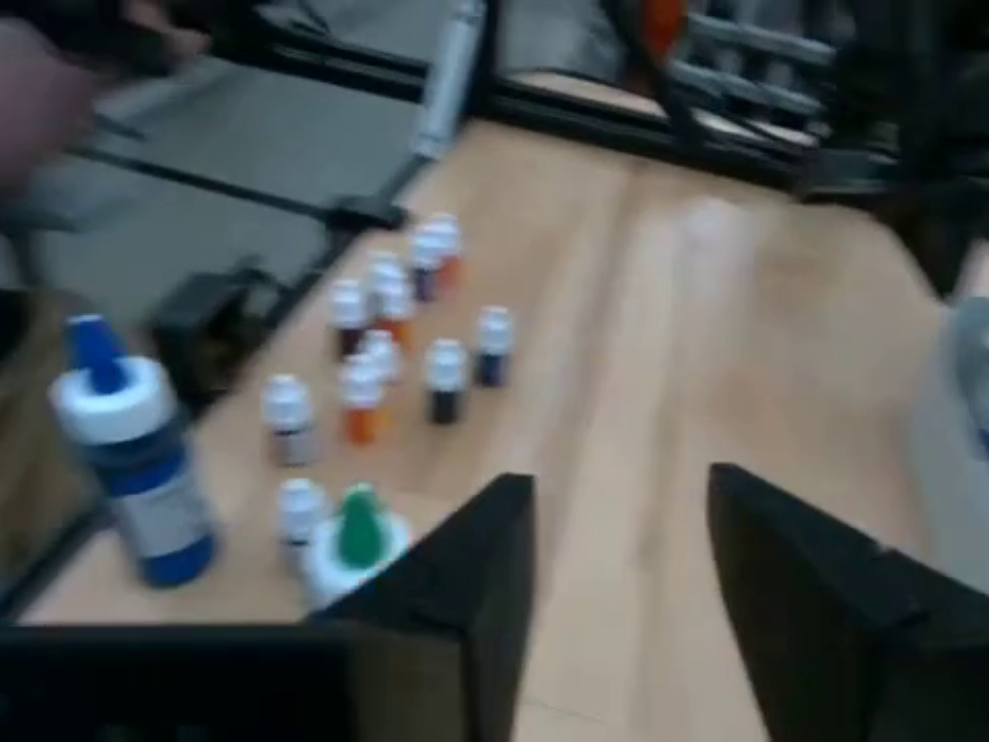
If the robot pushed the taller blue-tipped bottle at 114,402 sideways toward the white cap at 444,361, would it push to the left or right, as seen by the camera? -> right
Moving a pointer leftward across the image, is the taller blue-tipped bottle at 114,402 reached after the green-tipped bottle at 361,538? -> yes
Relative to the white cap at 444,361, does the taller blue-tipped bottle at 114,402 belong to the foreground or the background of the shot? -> the foreground
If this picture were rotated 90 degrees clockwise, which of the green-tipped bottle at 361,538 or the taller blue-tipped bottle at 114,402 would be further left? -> the green-tipped bottle
